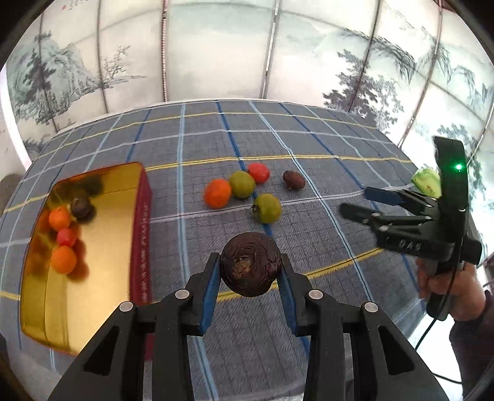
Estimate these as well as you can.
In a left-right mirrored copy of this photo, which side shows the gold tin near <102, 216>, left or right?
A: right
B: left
A: right

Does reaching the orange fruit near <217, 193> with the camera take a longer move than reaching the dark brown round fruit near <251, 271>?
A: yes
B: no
A: yes

